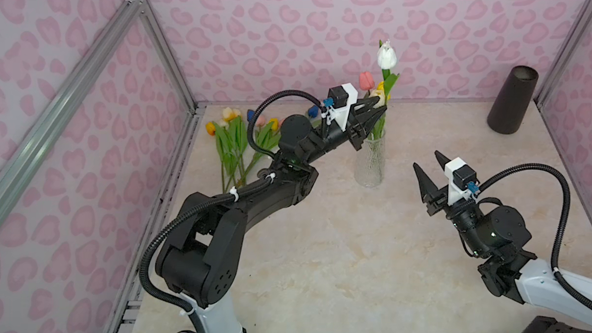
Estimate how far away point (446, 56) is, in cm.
112.9
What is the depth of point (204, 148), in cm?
111.5
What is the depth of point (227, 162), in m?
1.063
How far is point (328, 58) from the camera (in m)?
1.133
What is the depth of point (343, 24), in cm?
104.7
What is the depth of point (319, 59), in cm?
113.9
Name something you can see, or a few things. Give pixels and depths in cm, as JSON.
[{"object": "clear glass vase", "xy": [369, 168], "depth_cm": 101.2}, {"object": "black tapered vase", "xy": [516, 90], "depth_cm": 103.4}]
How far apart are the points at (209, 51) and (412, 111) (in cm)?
66.1
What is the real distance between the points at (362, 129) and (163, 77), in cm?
71.3
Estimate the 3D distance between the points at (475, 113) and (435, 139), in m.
0.187
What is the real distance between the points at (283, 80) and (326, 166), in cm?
33.1
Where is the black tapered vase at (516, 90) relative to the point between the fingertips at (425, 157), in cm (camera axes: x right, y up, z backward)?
32.0, 17.0, -29.4
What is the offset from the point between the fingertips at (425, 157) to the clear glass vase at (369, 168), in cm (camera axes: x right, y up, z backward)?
-9.5, -4.8, -27.2
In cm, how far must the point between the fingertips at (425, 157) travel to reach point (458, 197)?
10.5
